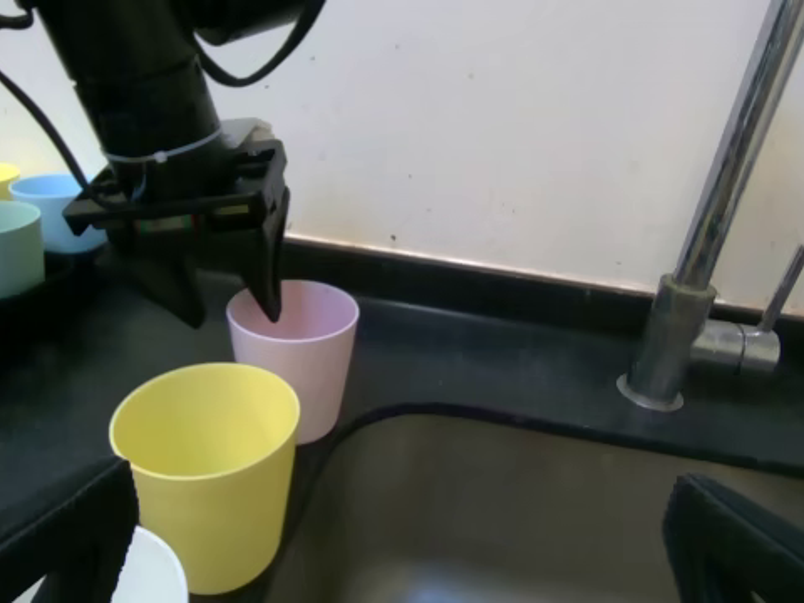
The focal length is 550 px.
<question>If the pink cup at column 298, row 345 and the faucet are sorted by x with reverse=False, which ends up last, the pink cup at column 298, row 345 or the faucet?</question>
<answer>the faucet</answer>
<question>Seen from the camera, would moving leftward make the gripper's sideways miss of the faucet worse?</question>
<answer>yes</answer>
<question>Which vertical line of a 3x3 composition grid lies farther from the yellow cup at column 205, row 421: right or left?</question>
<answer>right</answer>
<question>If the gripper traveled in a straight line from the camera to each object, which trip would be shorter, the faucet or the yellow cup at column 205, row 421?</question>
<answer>the yellow cup</answer>
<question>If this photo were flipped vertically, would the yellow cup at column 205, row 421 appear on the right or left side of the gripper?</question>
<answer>left</answer>
